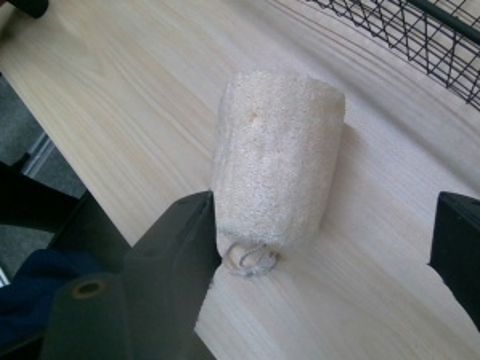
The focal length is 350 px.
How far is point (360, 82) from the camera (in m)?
0.207
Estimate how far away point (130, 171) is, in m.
0.253
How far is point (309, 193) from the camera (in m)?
0.162
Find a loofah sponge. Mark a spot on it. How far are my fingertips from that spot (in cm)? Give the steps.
Where the fingertips would meet: pixel (320, 212), depth ≈ 11.2 cm
Loofah sponge: pixel (283, 108), depth ≈ 15.6 cm
Ahead = object depth − fingertip depth = 15.6 − 11.2 = 4.4 cm
Right of the fingertips ≈ -1.3 cm
Down from the fingertips ≈ -4.4 cm
Total distance = √(ahead² + right² + down²) = √(4.4² + (-1.3)² + (-4.4)²) = 6.4 cm
